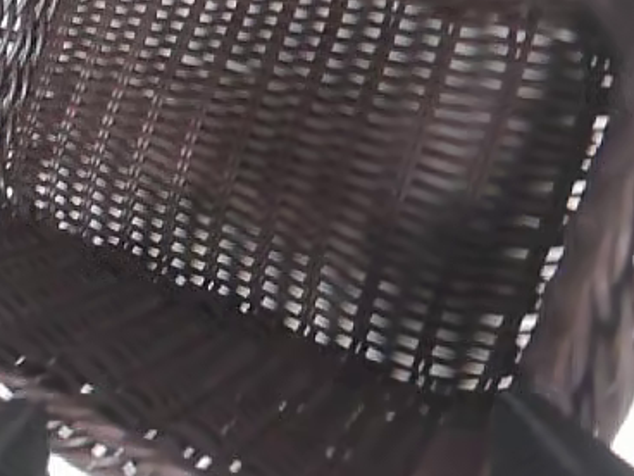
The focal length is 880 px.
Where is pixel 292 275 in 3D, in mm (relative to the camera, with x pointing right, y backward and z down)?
(-9, -323, 14)

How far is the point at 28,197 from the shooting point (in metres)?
0.367

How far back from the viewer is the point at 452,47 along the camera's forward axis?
1.046 feet

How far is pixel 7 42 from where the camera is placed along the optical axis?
358mm

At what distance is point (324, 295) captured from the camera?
0.318 m

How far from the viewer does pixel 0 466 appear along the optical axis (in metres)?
0.098

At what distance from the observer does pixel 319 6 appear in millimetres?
340

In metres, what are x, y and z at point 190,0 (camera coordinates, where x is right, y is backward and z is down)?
(-0.052, -0.362, -0.098)

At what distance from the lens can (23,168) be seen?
1.211 feet

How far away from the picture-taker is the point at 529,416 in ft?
0.364

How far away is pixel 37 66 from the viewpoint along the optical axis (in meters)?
0.369
